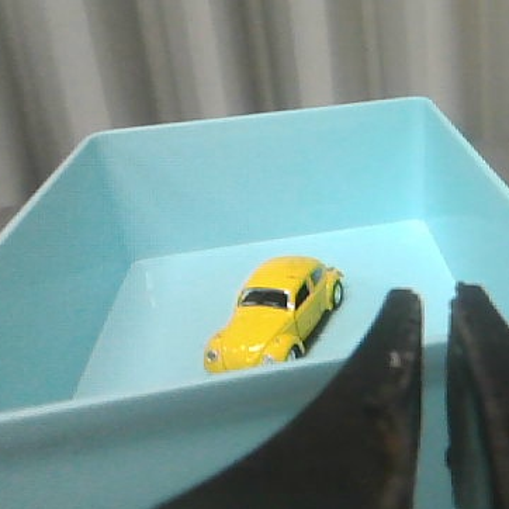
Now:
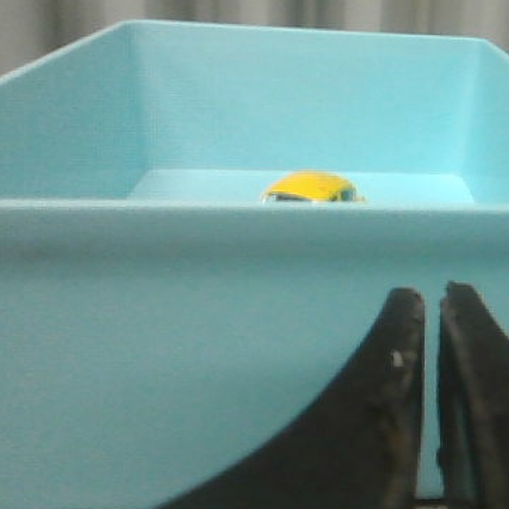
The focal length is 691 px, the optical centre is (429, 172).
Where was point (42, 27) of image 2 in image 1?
[13, 132]
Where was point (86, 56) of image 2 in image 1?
[62, 185]
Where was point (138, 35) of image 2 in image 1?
[106, 146]
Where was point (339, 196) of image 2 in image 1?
[308, 280]
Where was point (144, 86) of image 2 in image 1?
[118, 189]
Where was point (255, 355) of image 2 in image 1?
hidden
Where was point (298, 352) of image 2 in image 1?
hidden
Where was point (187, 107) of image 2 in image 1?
[161, 201]
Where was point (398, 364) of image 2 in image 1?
on the gripper
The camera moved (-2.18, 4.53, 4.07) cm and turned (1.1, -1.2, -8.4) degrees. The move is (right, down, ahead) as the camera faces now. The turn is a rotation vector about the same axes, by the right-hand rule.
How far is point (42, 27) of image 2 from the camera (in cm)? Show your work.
In image 1: (13, 132)
Lens distortion: too large to triangulate
Depth by eye ≈ 58.3 cm
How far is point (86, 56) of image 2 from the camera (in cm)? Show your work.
In image 1: (62, 185)
Lens distortion: small
Without the rotation = (62, 185) rotated by (-1.1, 1.2, 8.4) degrees = (81, 146)
Parallax in y = 146 − 56 = 90 px
Pixels from centre = 146 − 172 = -26 px
Depth = (focal length × move down − pixels from centre × move ahead) ÷ parallax = (691 × 4.53 − (-26) × 4.07) ÷ 90 = (3130.23 − (-105.82)) ÷ 90 = 3236.05 ÷ 90 = 36.0 cm
